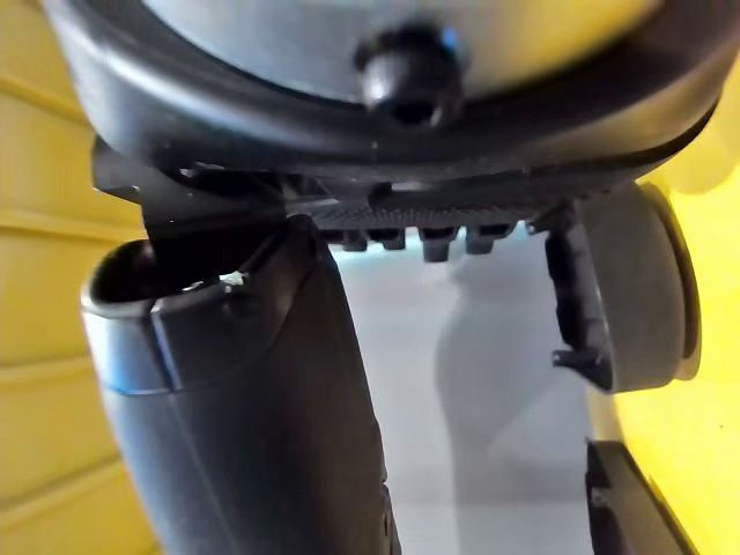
I need to know which is nearer the camera, the spot at pixel column 301, row 332 or the spot at pixel column 372, row 496.
spot at pixel column 301, row 332
What's the distance to the spot at pixel column 682, row 120 from the camera position? In m, please. Digits only.
0.062
Distance, the spot at pixel column 511, row 176 to the spot at pixel column 133, row 264? In m, please. Digits only.
0.077
Compute the norm of the vector from the spot at pixel column 301, row 332 to the spot at pixel column 198, row 34. In m, please. Digits only.
0.048
Tell me how far into the scene the spot at pixel column 133, row 264 sits, measured from the camera. In m, please. Digits only.
0.070
Could you estimate how far the spot at pixel column 349, row 190 is from the camera? In m, please. Digits only.
0.069
Please determine how far apart the spot at pixel column 682, row 120 and the spot at pixel column 349, row 190 are. In m, please. Digits only.
0.062
